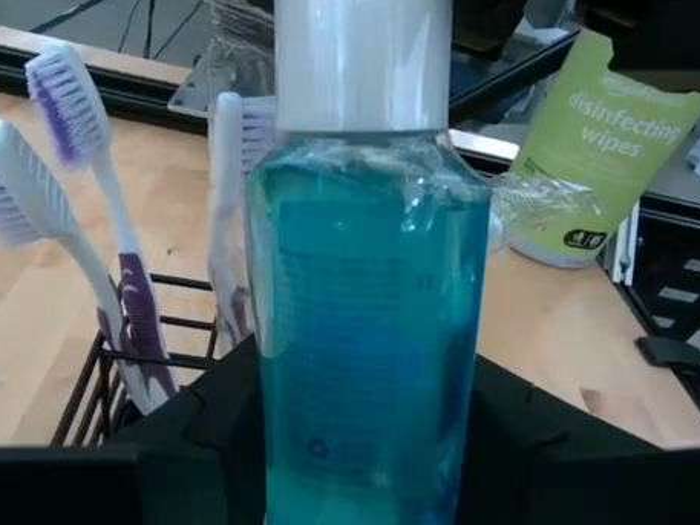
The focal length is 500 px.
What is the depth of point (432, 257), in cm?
6.4
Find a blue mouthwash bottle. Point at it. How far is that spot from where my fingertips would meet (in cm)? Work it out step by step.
Where the fingertips would meet: pixel (339, 340), depth ≈ 11.0 cm
Blue mouthwash bottle: pixel (359, 250), depth ≈ 6.4 cm
Forward = object depth - fingertip depth = 6.4 - 11.0 = -4.6 cm
Right of the fingertips ≈ -0.2 cm
Down from the fingertips ≈ -2.0 cm
Total distance = √(forward² + right² + down²) = √((-4.6)² + (-0.2)² + (-2.0)²) = 5.0 cm
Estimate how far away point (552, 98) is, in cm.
41.3
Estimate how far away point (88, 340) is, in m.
0.28
